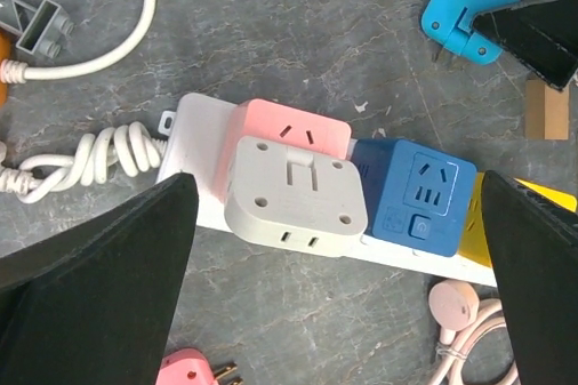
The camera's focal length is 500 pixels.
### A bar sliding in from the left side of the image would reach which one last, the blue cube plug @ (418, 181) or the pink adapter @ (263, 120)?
The blue cube plug

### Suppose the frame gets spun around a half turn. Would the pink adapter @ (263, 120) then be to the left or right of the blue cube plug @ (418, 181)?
Right

